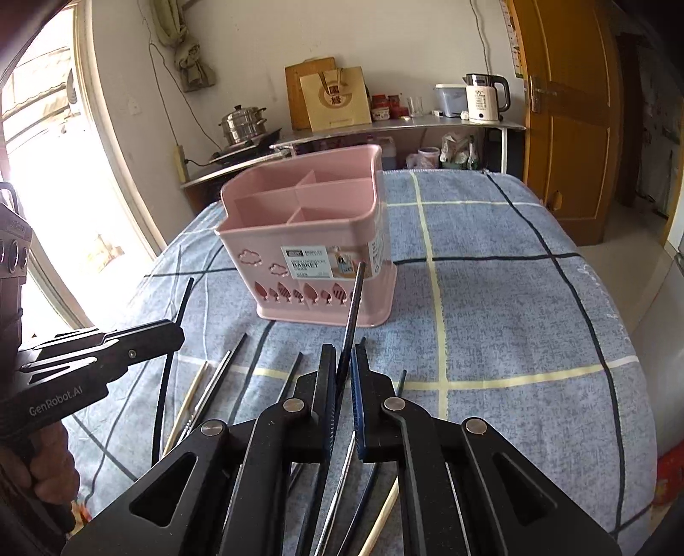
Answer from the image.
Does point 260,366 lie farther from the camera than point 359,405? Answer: yes
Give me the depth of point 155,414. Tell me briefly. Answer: About 200 millimetres.
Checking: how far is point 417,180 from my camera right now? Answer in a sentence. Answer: It's about 460 millimetres away.
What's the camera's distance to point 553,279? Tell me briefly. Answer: About 219 millimetres.
